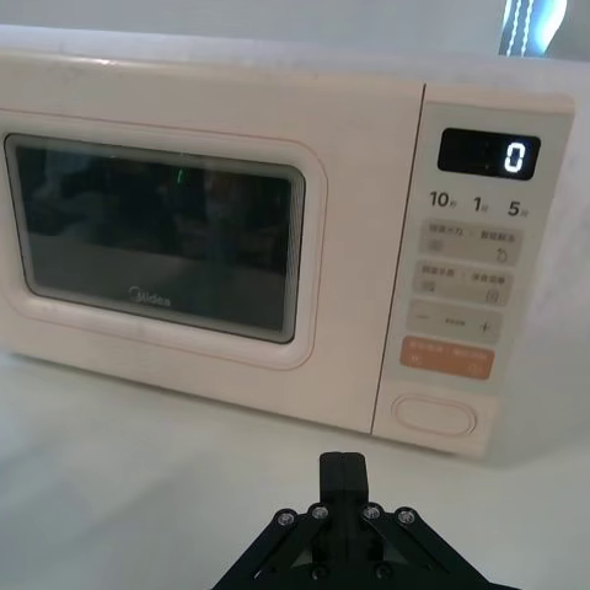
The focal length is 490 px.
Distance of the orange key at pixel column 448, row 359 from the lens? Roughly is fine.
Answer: 31 cm from the camera.
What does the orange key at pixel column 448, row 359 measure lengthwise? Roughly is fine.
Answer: My estimate is 6 cm.
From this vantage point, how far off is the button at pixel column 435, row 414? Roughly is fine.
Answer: Around 33 cm.
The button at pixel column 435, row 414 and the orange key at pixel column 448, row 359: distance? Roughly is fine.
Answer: Looks like 4 cm.
